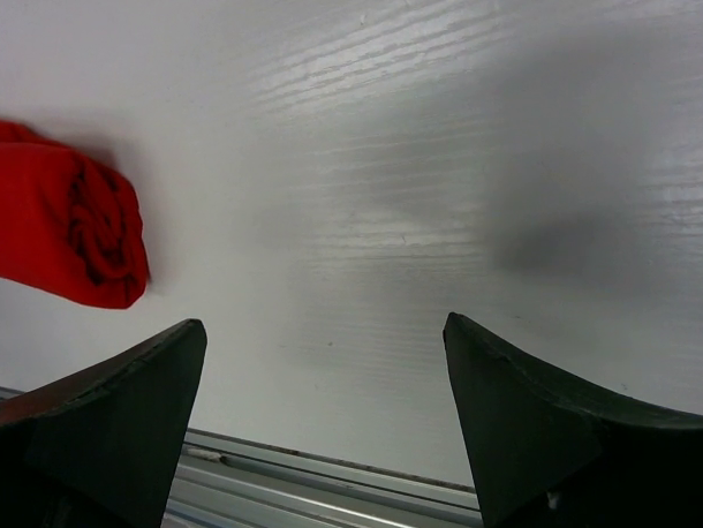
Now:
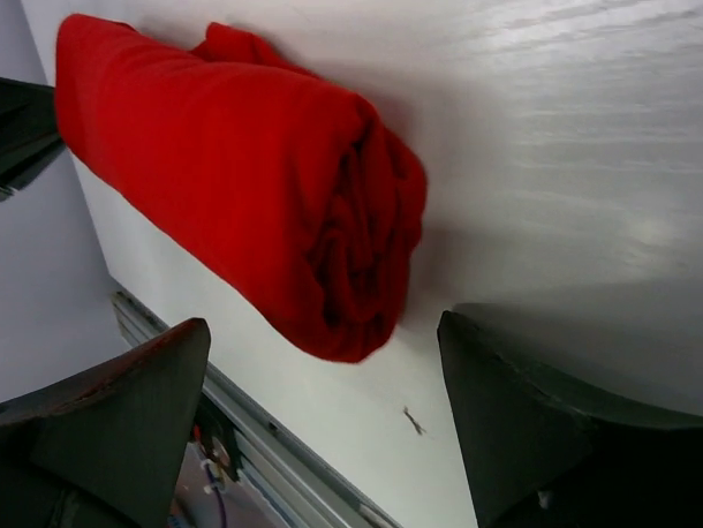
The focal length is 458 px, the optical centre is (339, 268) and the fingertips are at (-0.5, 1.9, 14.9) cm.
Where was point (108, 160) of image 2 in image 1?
out of view
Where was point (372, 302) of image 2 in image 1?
[123, 267]
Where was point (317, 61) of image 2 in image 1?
[60, 135]
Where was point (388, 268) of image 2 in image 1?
[130, 243]
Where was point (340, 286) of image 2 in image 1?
[94, 257]
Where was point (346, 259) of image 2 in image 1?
[94, 242]
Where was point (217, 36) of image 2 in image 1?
out of view
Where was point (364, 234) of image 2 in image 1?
[106, 223]
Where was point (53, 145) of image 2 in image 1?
out of view
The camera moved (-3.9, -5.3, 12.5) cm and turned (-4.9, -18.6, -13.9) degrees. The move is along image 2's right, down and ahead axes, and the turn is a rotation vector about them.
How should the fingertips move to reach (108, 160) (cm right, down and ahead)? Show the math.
Same point in image 1: out of view, so can't triangulate
Depth by eye ≈ 20.4 cm
Right of the camera = (x − centre x) × depth ÷ focal length = (108 − 339) × 20.4 ÷ 458 = -10.3 cm
Down from the camera = (y − centre y) × depth ÷ focal length = (160 − 268) × 20.4 ÷ 458 = -4.8 cm
From the fingertips = (right, down, depth) − fingertips = (-10.3, -4.8, 20.4) − (-0.5, 1.9, 14.9) = (-9.8, -6.7, 5.5) cm
Is that point where the fingertips would close? no
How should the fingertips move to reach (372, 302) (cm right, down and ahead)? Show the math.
Same point in image 1: (123, 267)
Lens distortion: small
Corrected for the turn = (123, 267) rotated by (4.9, 18.6, 13.9) degrees = (294, 199)
Disparity in y = 199 − 302 = -103 px
Pixels from centre = 199 − 268 = -69 px
Depth = (focal length × move down − pixels from centre × move ahead) ÷ disparity = (458 × (-5.3) − (-69) × 12.5) ÷ (-103) = (-2427.4 − (-862.5)) ÷ (-103) = -1564.9 ÷ (-103) = 15.2 cm
Right of the camera = (x − centre x) × depth ÷ focal length = (372 − 339) × 15.2 ÷ 458 = 1.1 cm
Down from the camera = (y − centre y) × depth ÷ focal length = (302 − 268) × 15.2 ÷ 458 = 1.1 cm
From the fingertips = (right, down, depth) − fingertips = (1.1, 1.1, 15.2) − (-0.5, 1.9, 14.9) = (1.6, -0.8, 0.3) cm
Is that point where the fingertips would close? maybe
